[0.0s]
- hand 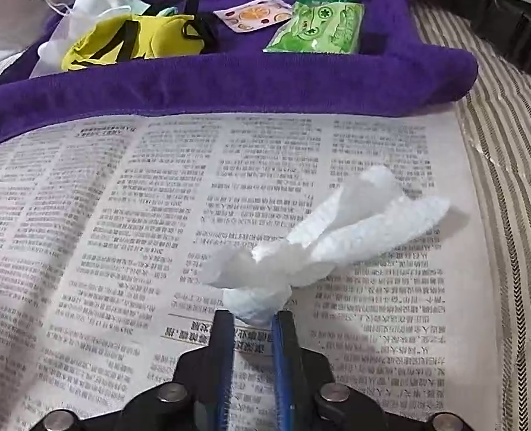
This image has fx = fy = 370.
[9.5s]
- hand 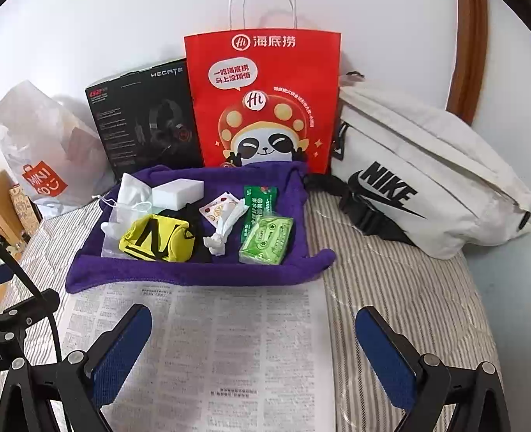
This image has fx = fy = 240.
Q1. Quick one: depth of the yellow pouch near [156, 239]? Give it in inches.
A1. 12.4 in

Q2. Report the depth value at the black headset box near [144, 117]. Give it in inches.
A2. 14.3 in

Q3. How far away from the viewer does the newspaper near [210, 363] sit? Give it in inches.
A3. 8.6 in

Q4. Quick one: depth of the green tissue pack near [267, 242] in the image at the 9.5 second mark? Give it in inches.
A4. 11.7 in

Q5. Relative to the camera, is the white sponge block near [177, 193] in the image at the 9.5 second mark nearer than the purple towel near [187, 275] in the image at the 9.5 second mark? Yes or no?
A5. no

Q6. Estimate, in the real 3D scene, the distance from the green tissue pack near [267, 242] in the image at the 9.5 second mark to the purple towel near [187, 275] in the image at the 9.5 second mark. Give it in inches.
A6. 4.2 in

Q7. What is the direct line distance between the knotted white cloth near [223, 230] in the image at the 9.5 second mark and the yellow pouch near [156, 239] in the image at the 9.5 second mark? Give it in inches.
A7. 4.0 in

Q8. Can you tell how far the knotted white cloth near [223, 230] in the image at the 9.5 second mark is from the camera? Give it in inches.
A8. 12.9 in

